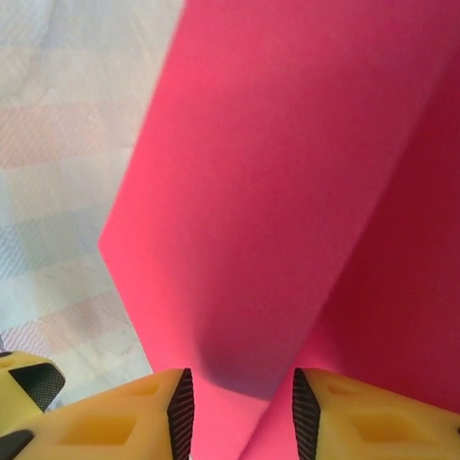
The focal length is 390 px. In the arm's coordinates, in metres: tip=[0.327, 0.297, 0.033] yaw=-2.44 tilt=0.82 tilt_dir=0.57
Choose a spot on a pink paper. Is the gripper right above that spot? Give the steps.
Pink paper: pixel (288, 110)
Where the gripper would land: (276, 364)
Gap right in the picture ≈ -0.001 m
Gap up in the picture ≈ 0.062 m
Picture right, in the arm's axes = (cos(yaw), sin(yaw)) = (cos(-2.44), sin(-2.44)) = (-0.764, -0.645)
Picture up, in the arm's axes = (-sin(yaw), cos(yaw)) = (0.645, -0.764)
Move = gap right · picture right + gap up · picture up = -0.001 · (-0.764, -0.645) + 0.062 · (0.645, -0.764) = (0.041, -0.047) m
Target = tip + move = (0.327, 0.297) + (0.041, -0.047) = (0.368, 0.250) m
Distance to move = √(0.041² + (-0.047)²) = 0.062 m
Lined up (within 0.02 m)? 0.062 ≥ 0.02, so no
